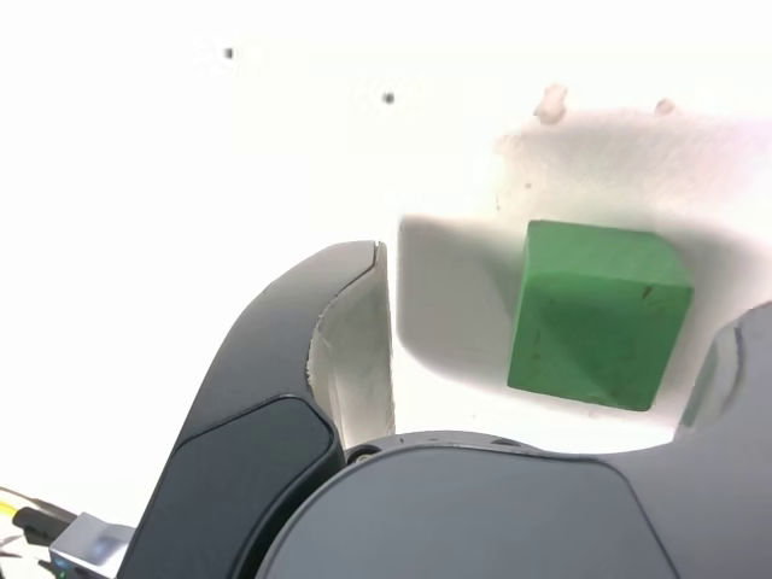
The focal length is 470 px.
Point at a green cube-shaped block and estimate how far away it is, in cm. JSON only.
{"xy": [604, 292], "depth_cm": 12.1}
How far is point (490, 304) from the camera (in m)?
0.174
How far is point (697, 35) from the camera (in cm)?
12.3
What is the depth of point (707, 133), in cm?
13.2
